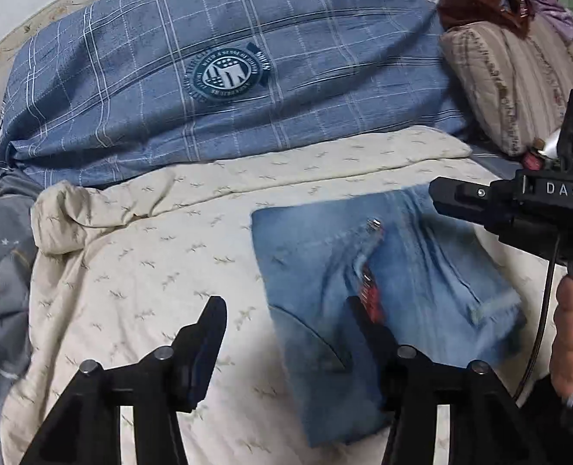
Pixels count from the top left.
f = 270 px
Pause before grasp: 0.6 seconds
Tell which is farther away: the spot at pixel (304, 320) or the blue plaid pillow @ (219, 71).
The blue plaid pillow @ (219, 71)
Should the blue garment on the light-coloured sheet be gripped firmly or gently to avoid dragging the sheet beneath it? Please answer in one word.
Gently
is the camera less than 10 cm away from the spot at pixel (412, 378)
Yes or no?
Yes
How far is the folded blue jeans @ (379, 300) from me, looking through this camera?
About 18.6 cm
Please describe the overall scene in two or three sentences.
A blue fabric garment lies on a cream sheet with a small printed pattern. Behind it is a large blue item with a pale line pattern and a round emblem, with a striped cushion to its right. Black gripper parts are visible along the bottom and right edges of the view.
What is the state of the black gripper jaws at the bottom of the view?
Open, with the jaws apart
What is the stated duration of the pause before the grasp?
The stated pause before the grasp is 0.6 seconds.
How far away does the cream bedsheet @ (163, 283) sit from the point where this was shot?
About 27.8 cm
